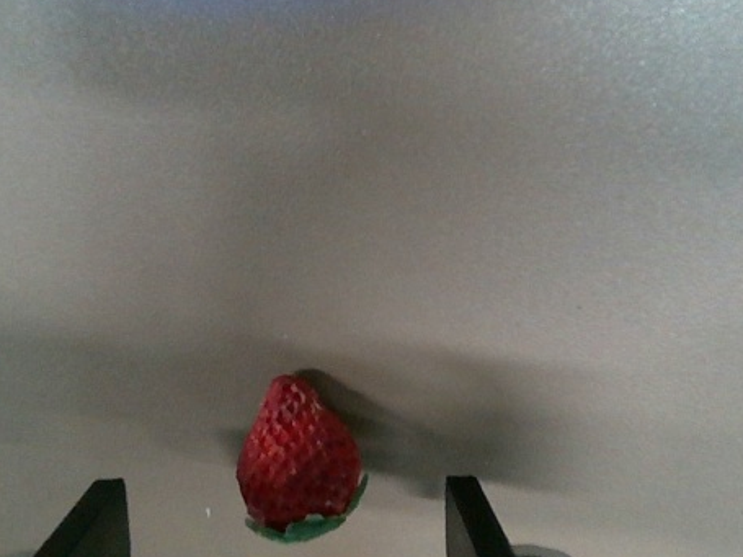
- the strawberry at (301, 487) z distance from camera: 14 centimetres
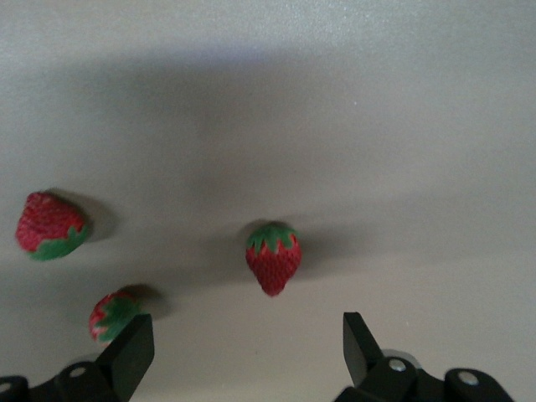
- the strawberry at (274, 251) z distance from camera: 18 centimetres
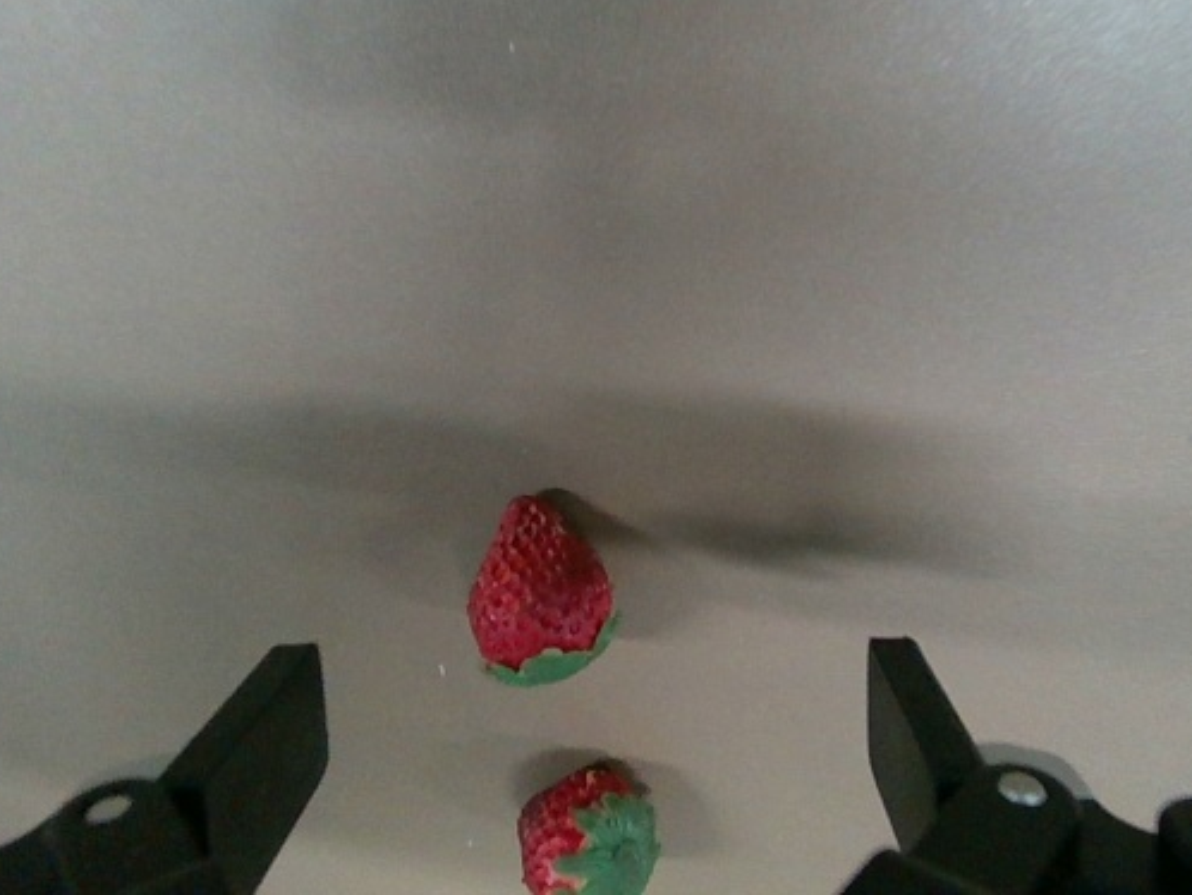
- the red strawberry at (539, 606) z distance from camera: 19 centimetres
